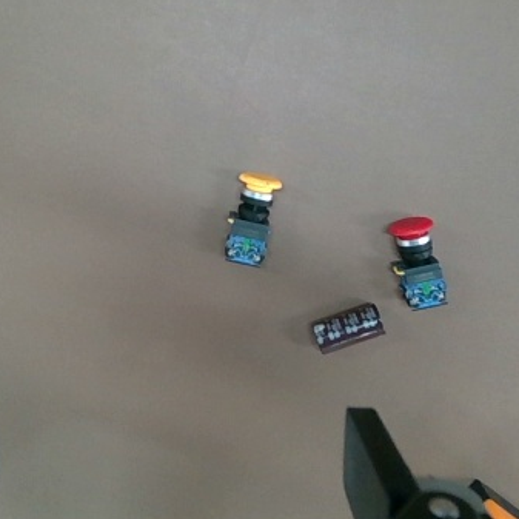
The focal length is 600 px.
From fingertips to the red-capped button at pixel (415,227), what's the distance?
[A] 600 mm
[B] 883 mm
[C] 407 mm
C
